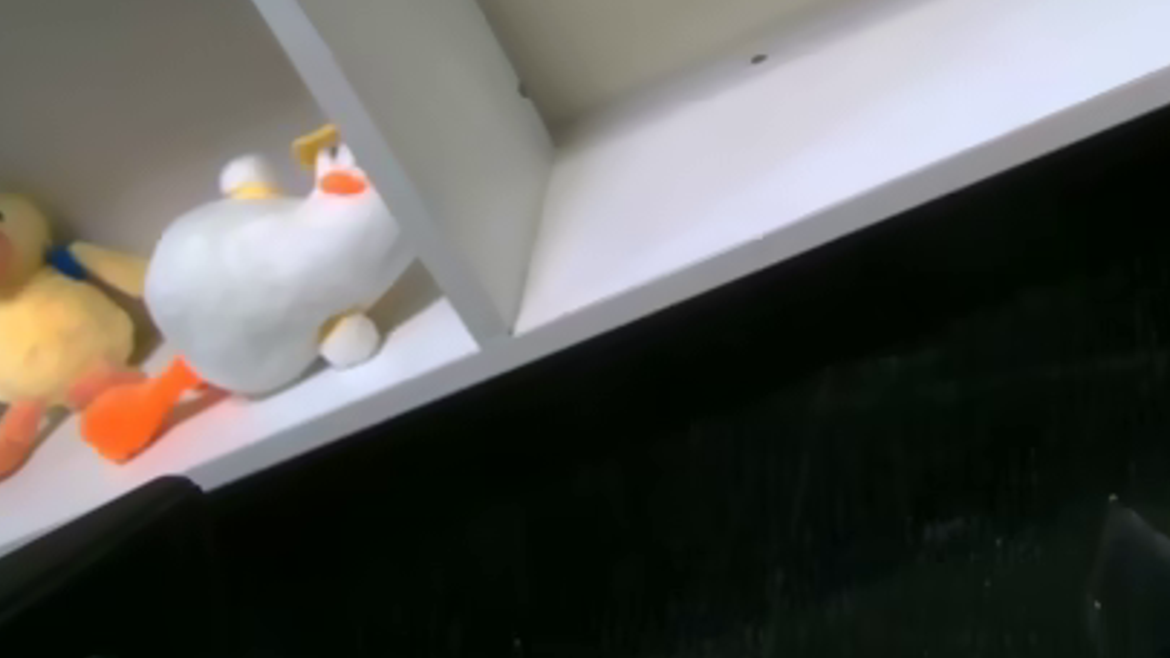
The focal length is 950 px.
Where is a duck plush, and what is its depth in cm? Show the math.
Pixel: (39, 324)
Opposite edges: (25, 459), (32, 202)
Size in pixels = √((32 − 25)² + (459 − 202)²) = 257 px
Physical size ≈ 12.7 cm
Distance from the camera = focal length × physical size / size in pixels = 950 × 12.7 / 257 = 46.9 cm
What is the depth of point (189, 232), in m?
0.367
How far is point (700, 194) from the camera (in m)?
0.367
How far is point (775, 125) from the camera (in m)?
0.391
